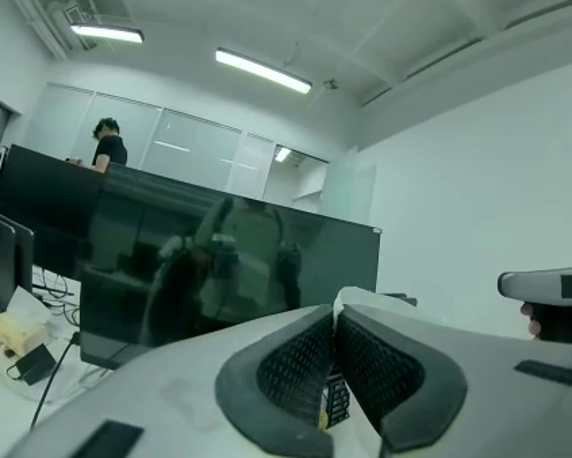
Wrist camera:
**Question:** How much distance separates the camera from point [156, 172]? [m]
**Answer:** Roughly 2.45 m.

**Question:** Estimate how far from the lens point [415, 81] is. [m]
**Answer:** Roughly 1.83 m.

**Question:** Say how far point [156, 172] is from point [348, 156]. [m]
**Answer:** Roughly 2.56 m.

**Question:** Please verify whether the lens is less than 0.6 m from point [180, 199]. Yes or no?
**Answer:** Yes.

**Question:** Which sits in front relative to the camera, point [348, 156] or point [437, 237]?
**Answer:** Point [437, 237].

**Question:** Find the distance between point [491, 133] and the camera. [m]
**Answer:** Roughly 0.96 m.

